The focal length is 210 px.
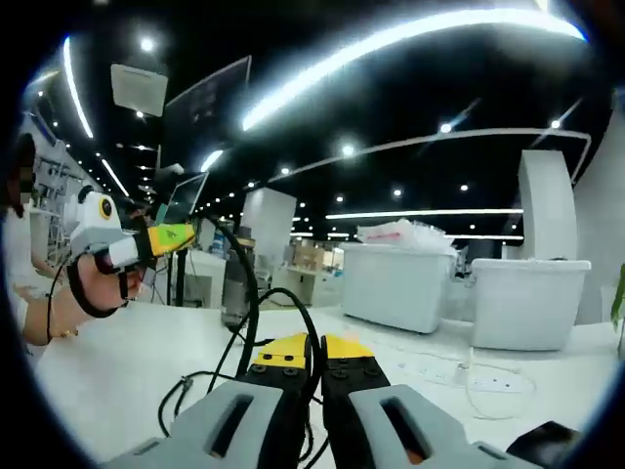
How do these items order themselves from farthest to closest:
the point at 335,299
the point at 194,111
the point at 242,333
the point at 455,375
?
the point at 335,299 → the point at 194,111 → the point at 242,333 → the point at 455,375

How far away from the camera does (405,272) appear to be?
60.8 cm

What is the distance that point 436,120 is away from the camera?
2.211m

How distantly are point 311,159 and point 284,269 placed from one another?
7.282ft

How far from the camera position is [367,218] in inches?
224.87

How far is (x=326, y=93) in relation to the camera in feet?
7.427

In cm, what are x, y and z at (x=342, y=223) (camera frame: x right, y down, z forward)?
(56.3, -34.4, 589.0)

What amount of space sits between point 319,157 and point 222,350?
12.842 ft

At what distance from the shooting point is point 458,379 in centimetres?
24.4

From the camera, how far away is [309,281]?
394.9cm

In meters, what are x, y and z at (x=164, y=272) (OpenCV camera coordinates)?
(-1.359, 0.317, 1.373)

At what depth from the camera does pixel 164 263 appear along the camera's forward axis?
54.69 inches

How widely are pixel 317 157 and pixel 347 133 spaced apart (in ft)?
3.152

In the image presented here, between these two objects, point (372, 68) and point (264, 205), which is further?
point (264, 205)

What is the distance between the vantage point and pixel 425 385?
0.829 ft

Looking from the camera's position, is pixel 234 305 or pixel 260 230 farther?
pixel 260 230

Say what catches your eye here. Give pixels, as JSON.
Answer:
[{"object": "white desk", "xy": [118, 371]}, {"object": "black cable", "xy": [183, 391]}]

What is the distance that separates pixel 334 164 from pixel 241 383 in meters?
4.385
